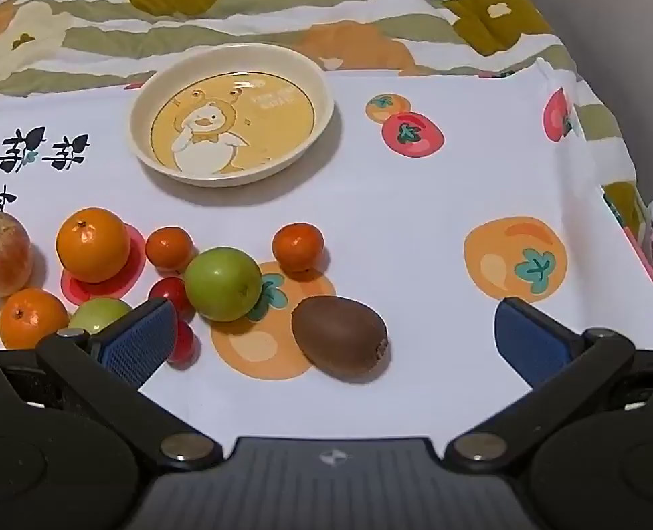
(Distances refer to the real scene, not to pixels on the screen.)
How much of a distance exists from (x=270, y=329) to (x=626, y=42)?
0.998 metres

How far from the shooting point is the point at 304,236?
361 mm

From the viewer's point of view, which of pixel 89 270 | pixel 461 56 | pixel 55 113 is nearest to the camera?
pixel 89 270

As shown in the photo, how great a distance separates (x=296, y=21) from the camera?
2.811 ft

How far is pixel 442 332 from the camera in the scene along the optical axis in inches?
13.87

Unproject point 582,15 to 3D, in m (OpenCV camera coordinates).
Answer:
(0.648, -0.601, 1.011)

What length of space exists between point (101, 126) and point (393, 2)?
63.2cm

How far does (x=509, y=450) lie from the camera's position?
5.9 centimetres

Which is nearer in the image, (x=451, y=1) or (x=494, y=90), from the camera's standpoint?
(x=494, y=90)

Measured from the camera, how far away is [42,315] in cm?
31.7

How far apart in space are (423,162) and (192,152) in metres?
0.213

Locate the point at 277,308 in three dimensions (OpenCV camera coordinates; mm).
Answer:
(-36, 32, 366)

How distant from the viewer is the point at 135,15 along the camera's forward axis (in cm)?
92.1

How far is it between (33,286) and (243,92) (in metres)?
0.284

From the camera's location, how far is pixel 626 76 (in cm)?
89.4

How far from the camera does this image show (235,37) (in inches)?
33.49

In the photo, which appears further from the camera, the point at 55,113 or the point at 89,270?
the point at 55,113

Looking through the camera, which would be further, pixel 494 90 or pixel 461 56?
pixel 461 56

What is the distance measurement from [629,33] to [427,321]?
916mm

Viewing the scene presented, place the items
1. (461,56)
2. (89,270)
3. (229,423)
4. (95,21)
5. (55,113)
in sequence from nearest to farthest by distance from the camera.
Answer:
(229,423), (89,270), (55,113), (461,56), (95,21)

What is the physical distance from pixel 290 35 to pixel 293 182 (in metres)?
0.542

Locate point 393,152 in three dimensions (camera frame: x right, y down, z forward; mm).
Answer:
(61, -103, 448)

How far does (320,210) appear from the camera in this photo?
41.4cm
